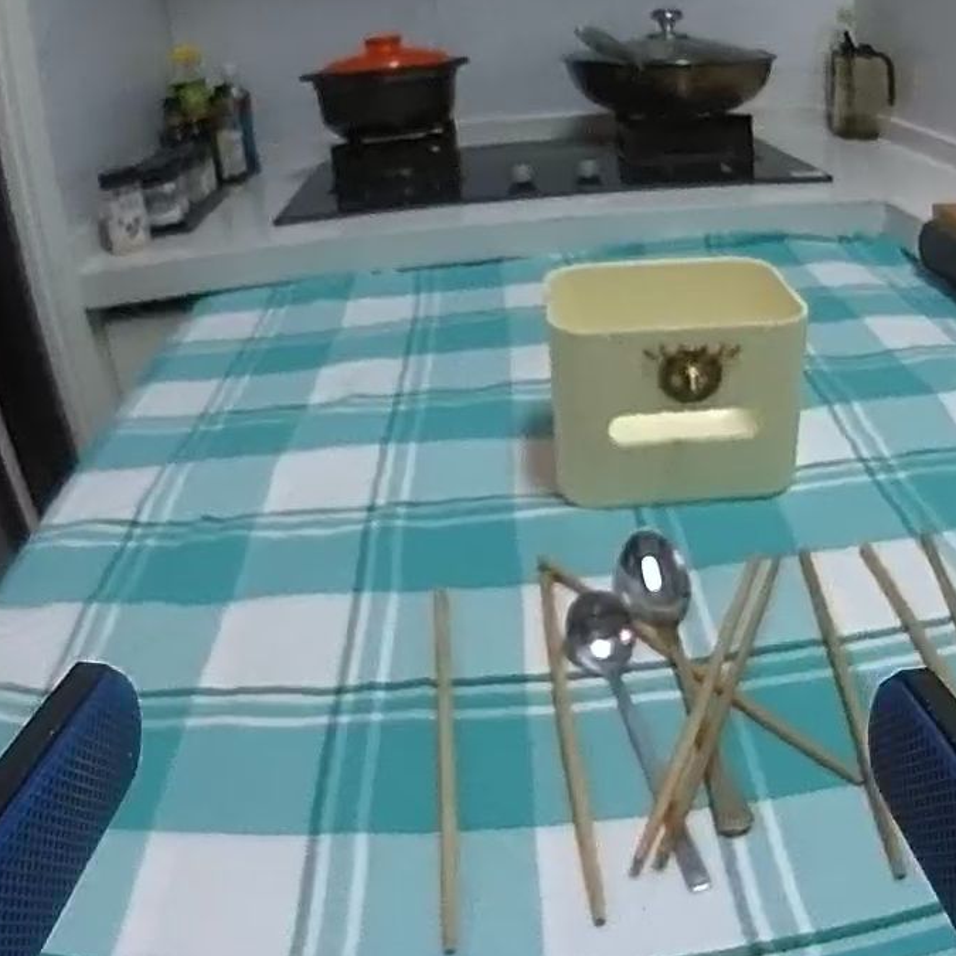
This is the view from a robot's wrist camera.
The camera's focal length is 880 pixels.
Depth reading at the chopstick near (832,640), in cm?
42.4 centimetres
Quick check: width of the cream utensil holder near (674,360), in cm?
15.5 centimetres
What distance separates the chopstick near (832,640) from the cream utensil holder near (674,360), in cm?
18.7 centimetres
